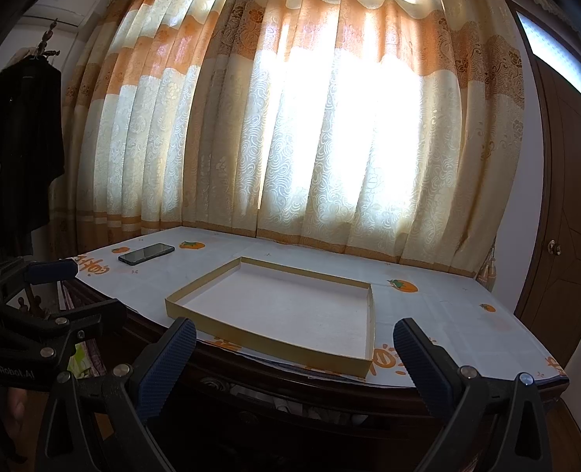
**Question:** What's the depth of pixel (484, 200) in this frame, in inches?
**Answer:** around 23.4 inches

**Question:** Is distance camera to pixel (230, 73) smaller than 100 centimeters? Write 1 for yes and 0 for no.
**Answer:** 1

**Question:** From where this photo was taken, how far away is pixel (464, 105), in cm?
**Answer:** around 53.1 centimeters

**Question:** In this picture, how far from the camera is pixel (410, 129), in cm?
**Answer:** around 59.6 centimeters

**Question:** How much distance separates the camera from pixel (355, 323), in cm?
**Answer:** around 36.2 centimeters

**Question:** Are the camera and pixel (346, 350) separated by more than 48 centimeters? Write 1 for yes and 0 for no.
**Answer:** 0

